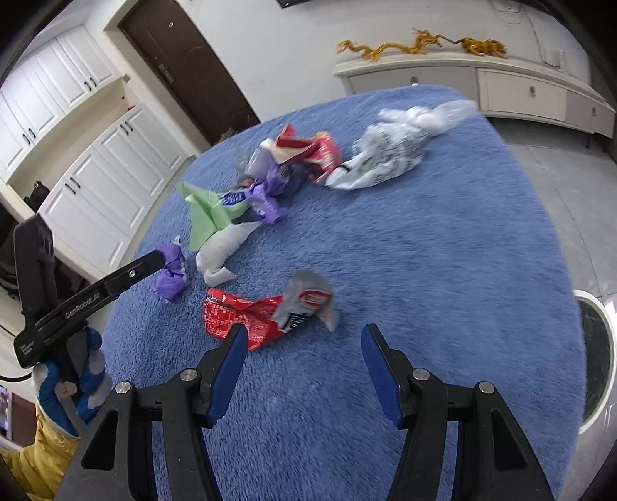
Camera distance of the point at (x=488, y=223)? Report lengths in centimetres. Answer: 13.4
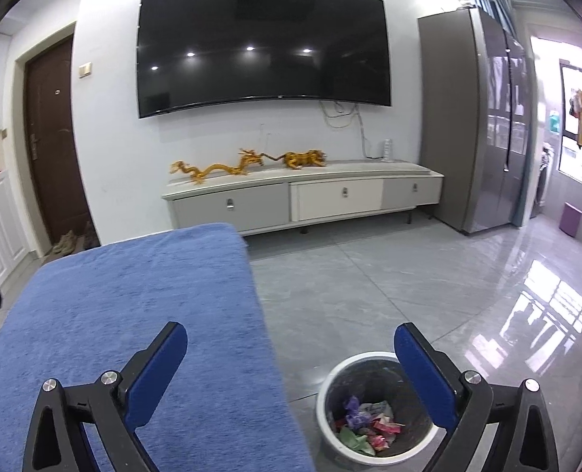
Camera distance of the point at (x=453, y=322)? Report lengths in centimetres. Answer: 83.8
